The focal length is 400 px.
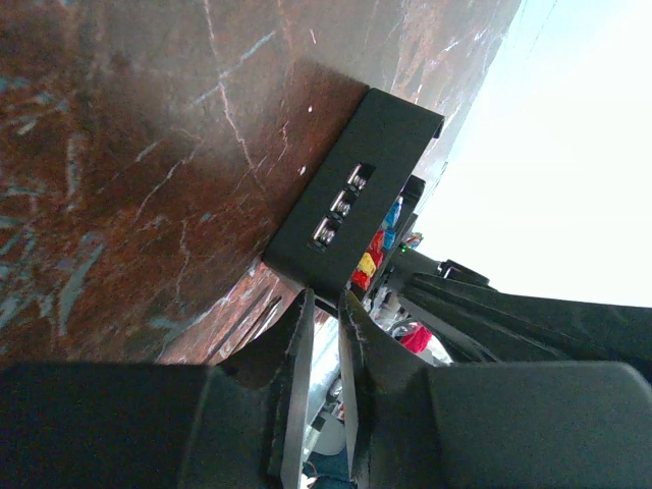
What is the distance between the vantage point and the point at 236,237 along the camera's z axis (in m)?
0.123

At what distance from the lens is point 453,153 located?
2.371ft

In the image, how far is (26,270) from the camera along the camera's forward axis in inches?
2.45

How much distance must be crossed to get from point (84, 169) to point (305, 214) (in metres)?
0.091

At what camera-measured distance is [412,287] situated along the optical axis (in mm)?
170

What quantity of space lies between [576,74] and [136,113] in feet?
2.283

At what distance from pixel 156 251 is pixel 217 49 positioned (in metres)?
0.045

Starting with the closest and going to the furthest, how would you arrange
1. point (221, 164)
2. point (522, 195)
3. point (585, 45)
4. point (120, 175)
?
point (120, 175)
point (221, 164)
point (585, 45)
point (522, 195)

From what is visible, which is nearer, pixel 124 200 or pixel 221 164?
pixel 124 200

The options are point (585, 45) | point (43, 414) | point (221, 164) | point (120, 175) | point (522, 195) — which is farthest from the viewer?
point (522, 195)

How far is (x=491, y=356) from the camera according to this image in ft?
0.470

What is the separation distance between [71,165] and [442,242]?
83.7 cm

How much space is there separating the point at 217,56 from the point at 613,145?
0.722m

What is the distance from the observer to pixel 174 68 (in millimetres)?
69

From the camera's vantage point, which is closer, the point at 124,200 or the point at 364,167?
the point at 124,200

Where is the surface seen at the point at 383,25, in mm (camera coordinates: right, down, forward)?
(21, -80, 145)

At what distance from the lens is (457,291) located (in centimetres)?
15.7

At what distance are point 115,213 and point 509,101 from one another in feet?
2.279

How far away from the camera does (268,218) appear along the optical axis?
5.37 inches

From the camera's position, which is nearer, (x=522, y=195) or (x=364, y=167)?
(x=364, y=167)

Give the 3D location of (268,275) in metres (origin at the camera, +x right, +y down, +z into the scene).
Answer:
(-0.024, 0.012, 0.165)

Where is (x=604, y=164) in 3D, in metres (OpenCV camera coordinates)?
(0.445, -0.131, 0.634)

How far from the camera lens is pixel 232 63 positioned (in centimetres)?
8.2
